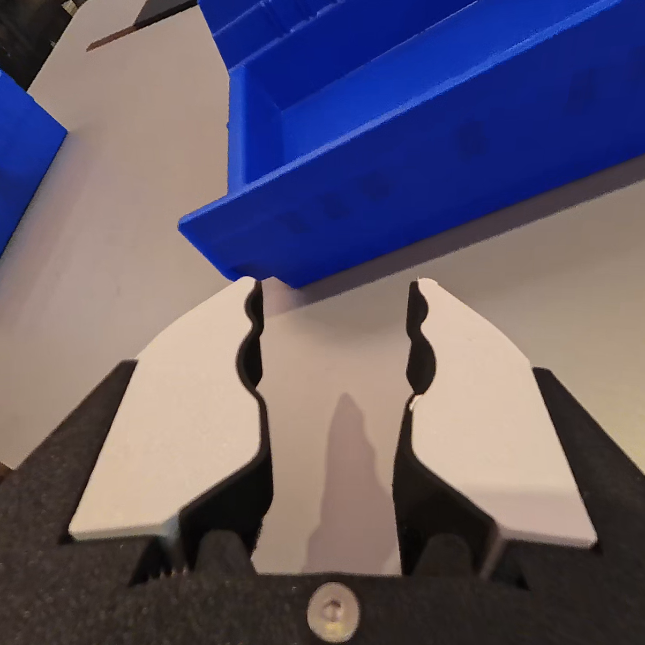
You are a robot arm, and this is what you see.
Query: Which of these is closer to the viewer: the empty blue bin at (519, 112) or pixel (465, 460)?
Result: Pixel (465, 460) is closer to the camera.
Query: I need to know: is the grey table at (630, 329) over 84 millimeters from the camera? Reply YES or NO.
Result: YES
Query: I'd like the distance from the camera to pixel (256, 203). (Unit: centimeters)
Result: 20.0 centimeters.
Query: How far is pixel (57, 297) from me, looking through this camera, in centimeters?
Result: 44.8 centimeters.
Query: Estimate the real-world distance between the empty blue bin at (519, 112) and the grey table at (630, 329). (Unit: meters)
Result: Straight line: 0.106 meters.
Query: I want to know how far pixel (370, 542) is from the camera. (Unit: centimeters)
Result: Around 20.7 centimeters.
